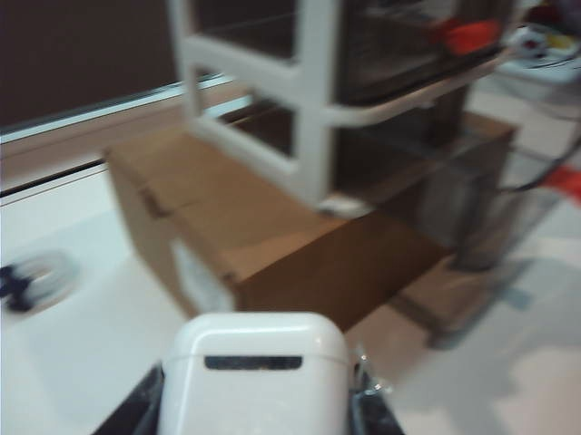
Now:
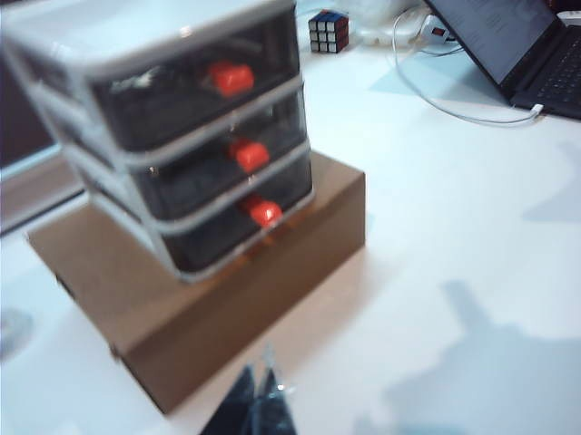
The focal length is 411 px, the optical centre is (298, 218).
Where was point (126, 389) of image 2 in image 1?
hidden
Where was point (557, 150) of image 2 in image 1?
out of view
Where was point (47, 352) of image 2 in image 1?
[97, 304]
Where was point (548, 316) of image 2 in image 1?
out of view
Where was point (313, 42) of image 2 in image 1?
hidden
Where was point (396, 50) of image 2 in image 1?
hidden
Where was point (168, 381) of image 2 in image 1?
hidden
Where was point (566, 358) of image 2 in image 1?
out of view
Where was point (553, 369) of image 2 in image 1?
out of view
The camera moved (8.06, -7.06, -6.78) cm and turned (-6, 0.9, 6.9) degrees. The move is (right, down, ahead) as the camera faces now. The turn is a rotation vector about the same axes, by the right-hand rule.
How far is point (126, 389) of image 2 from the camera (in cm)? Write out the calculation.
Match in image 1: hidden, so can't triangulate
Estimated depth ~ 33.0 cm
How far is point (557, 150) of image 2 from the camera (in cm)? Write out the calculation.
Match in image 1: out of view, so can't triangulate
Estimated depth ~ 49.6 cm
